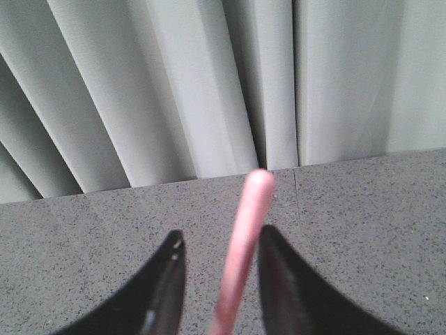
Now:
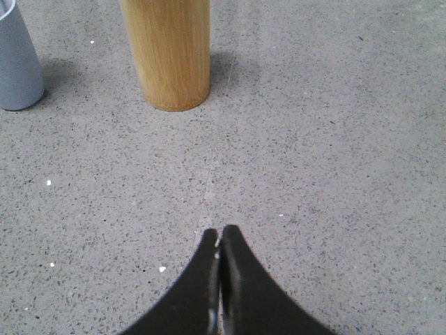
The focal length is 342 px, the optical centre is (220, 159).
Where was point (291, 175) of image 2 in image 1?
out of view
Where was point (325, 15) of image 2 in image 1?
[438, 243]
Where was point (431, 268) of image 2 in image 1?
out of view
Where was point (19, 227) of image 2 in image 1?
out of view
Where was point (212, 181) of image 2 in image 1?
out of view
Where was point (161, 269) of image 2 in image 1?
out of view
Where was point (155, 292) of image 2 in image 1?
out of view
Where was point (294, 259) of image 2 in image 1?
out of view
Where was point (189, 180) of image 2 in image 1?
out of view
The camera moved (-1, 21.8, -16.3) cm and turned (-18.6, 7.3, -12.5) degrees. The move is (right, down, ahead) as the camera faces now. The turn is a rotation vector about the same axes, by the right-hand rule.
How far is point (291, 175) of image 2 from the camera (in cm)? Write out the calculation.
In image 1: out of view, so can't triangulate
Depth by eye ≈ 33.3 cm
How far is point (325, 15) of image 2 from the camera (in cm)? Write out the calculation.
In image 1: (438, 243)
Lens distortion: small
With the camera's turn undone = (438, 243) rotated by (18.6, -7.3, 12.5) degrees = (365, 165)
Disparity in y = 165 - 15 = 150 px
Pixels from centre = 165 - 159 = 6 px
Depth = (focal length · move down - pixels from centre · move ahead) / disparity = (342 · 21.8 - 6 · (-16.3)) / 150 = (7455.6 - (-97.8)) / 150 = 7553.4 / 150 = 50.4 cm
